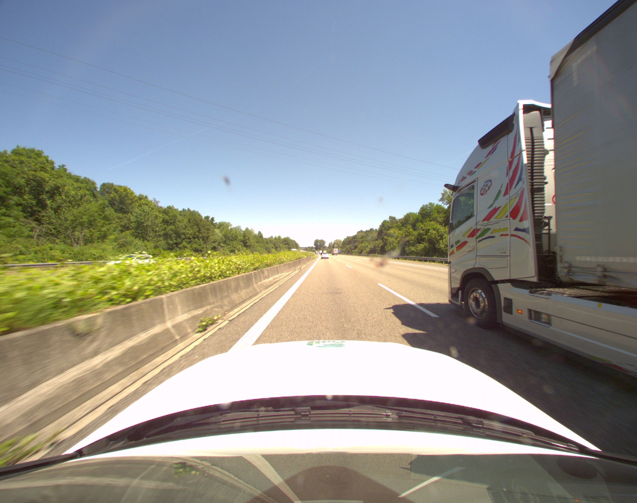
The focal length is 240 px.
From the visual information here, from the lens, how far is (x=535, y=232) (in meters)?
3.41

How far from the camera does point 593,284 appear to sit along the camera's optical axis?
8.90 feet

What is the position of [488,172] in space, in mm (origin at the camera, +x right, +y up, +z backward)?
(3114, 1450, -4483)

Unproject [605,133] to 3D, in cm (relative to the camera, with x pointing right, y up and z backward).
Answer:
(340, 139, -286)

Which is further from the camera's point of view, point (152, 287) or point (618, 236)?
point (152, 287)

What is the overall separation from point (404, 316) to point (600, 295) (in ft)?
10.8

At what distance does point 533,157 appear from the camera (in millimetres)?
3522

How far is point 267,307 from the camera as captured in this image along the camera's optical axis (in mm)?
6823

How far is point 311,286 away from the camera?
36.0 feet

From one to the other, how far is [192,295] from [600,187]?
21.6 ft

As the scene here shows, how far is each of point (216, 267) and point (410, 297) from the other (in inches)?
240

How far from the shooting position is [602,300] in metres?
2.67

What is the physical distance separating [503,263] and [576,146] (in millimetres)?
1868

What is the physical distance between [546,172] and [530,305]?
1.89m

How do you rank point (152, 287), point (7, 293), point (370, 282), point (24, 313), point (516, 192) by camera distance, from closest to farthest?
point (24, 313)
point (7, 293)
point (516, 192)
point (152, 287)
point (370, 282)

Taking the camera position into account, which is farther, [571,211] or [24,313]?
[571,211]

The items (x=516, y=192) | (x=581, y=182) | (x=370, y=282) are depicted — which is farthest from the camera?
(x=370, y=282)

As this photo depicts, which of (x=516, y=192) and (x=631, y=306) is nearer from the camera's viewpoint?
(x=631, y=306)

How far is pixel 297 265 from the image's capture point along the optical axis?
2310 centimetres

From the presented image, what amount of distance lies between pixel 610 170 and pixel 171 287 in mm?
6547

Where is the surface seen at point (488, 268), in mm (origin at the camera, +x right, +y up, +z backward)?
(3102, -346, -4465)

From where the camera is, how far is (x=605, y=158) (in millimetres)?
2560

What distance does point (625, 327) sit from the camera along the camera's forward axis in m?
2.38
